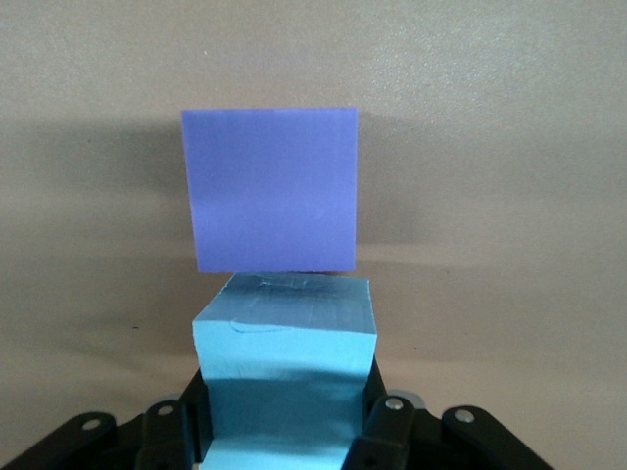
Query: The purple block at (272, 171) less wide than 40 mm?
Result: nope
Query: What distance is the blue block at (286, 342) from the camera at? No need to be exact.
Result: about 129 mm
